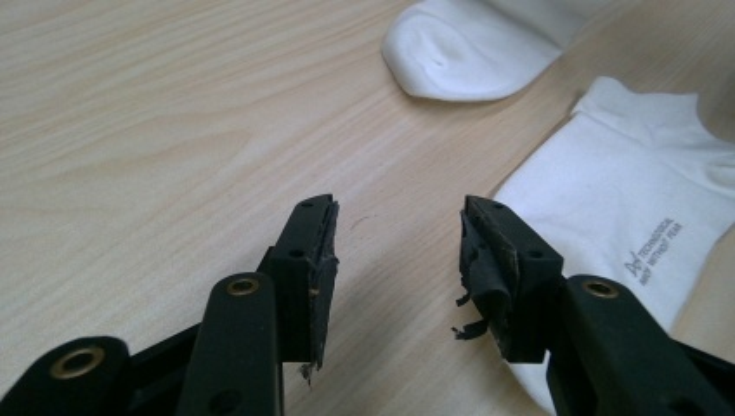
Prompt: What distance is the spot at [588, 182] from the camera at, in mm?
Response: 165

Prompt: In this image, which is closer: the spot at [51, 207] or the spot at [472, 162]?
Response: spot at [51, 207]

Prompt: How far is the spot at [118, 78] to the spot at [481, 25], in mm?
Response: 188

Prompt: depth of the spot at [118, 78] relative to the spot at [576, 373], how much more
[mm]
Response: 93

Prompt: Between the spot at [51, 207] and the spot at [576, 373], what's the distance, in mm?
Response: 159

